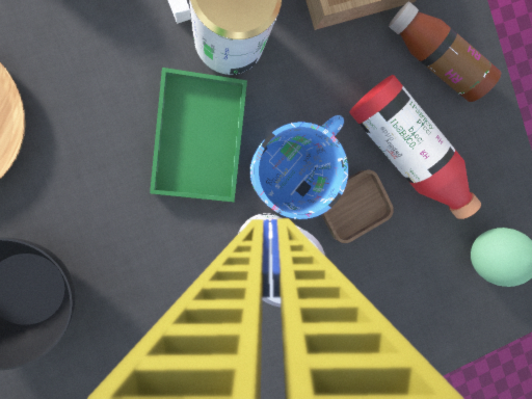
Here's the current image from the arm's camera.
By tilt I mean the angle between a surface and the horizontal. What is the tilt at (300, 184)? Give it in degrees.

About 0°

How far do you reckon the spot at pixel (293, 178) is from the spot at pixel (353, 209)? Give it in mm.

About 80 millimeters

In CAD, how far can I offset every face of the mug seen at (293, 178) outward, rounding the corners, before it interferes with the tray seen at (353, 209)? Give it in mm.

About 8 millimeters

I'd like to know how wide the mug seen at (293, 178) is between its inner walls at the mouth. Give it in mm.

About 79 millimeters

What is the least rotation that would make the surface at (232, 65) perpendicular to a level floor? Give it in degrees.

About 0°

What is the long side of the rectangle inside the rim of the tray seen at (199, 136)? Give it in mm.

About 120 millimeters

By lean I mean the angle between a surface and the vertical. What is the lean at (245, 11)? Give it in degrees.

About 90°

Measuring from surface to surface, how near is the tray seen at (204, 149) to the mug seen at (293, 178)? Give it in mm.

About 14 millimeters

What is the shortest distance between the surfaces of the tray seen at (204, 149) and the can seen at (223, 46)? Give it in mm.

About 6 millimeters

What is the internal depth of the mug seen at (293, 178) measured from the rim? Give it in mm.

About 77 millimeters

